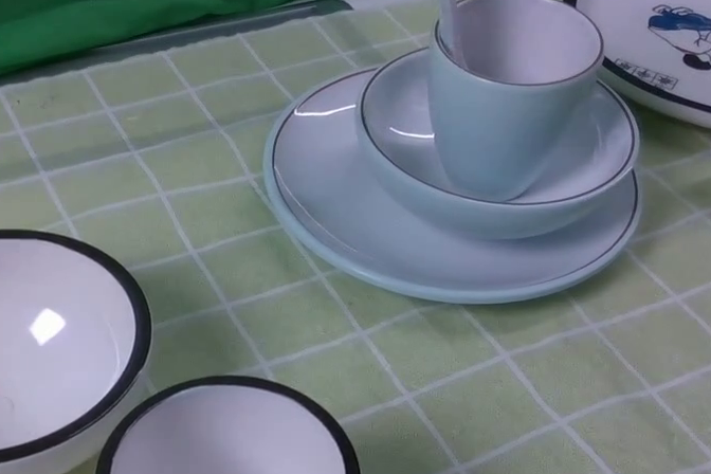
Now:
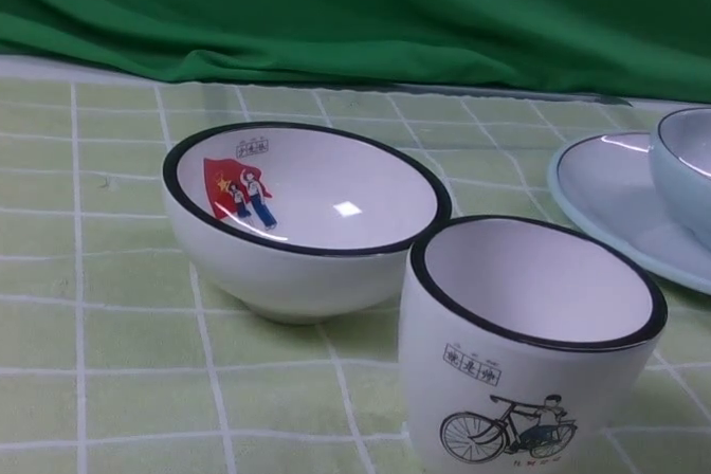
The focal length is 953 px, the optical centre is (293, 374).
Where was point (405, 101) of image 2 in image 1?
[106, 77]
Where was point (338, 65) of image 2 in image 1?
[18, 54]
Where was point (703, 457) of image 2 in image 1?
out of view
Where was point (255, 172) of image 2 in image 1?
out of view
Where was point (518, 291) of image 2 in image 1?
[226, 445]
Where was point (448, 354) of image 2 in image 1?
out of view
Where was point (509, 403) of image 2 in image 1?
out of view
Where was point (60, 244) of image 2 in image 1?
out of view
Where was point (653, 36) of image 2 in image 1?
out of view
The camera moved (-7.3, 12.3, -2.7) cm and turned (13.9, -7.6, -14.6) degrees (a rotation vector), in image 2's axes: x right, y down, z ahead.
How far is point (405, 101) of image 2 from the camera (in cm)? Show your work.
In image 1: (106, 77)
Lens distortion: small
Corrected for the turn = (106, 77) rotated by (-13.9, 7.6, 14.6) degrees = (287, 298)
Parallax in y = 298 - 101 = 197 px
Pixels from centre = 298 - 374 = -76 px
Depth = (focal length * move down - pixels from centre * move ahead) / parallax = (953 * 12.3 - (-76) * (-2.7)) / 197 = (11721.9 - 205.2) / 197 = 11516.7 / 197 = 58.5 cm
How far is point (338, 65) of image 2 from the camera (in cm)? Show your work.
In image 1: (18, 54)
Lens distortion: small
Corrected for the turn = (18, 54) rotated by (-13.9, 7.6, 14.6) degrees = (215, 261)
Parallax in y = 261 - 65 = 196 px
Pixels from centre = 261 - 374 = -113 px
Depth = (focal length * move down - pixels from centre * move ahead) / parallax = (953 * 12.3 - (-113) * (-2.7)) / 196 = (11721.9 - 305.1) / 196 = 11416.8 / 196 = 58.2 cm
